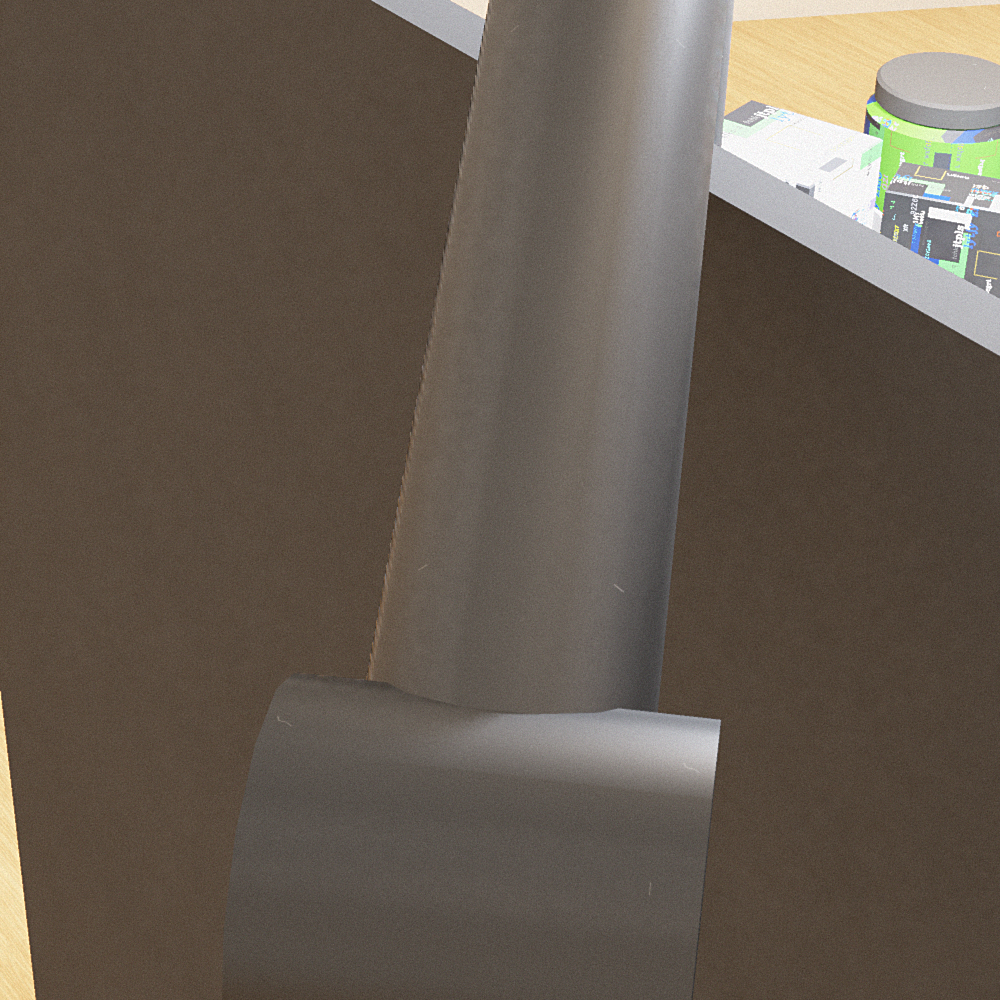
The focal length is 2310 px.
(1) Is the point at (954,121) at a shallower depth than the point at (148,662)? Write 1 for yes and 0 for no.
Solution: 0
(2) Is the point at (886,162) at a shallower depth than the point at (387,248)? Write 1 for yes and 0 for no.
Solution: 0
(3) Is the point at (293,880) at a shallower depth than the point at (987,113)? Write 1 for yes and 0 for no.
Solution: 1
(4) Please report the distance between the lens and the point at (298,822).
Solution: 40.2 centimeters or so.
